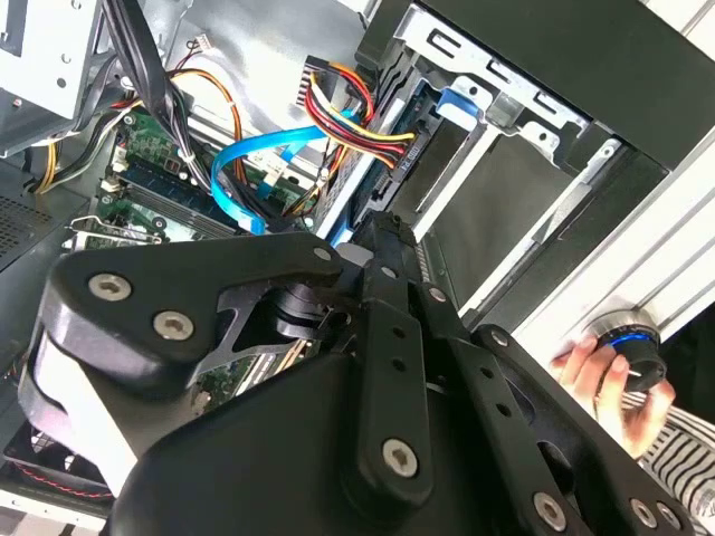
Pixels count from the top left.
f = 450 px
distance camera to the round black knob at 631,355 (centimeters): 40.1
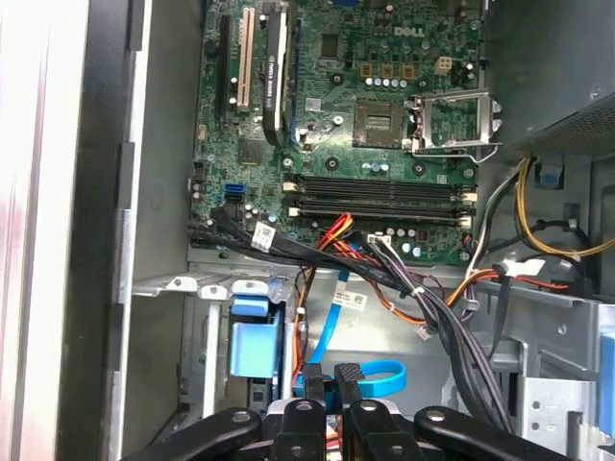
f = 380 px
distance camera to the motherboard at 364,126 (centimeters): 33.0
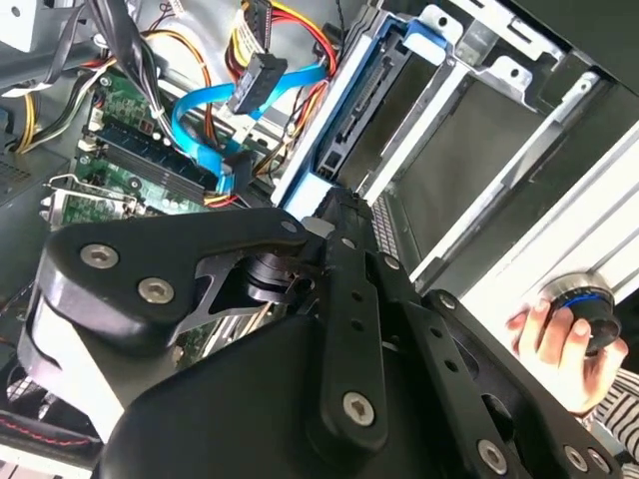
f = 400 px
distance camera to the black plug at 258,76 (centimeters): 13.5
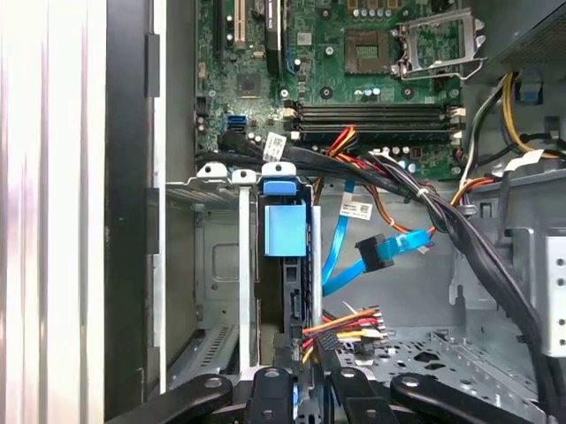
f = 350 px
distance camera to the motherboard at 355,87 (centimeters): 32.4
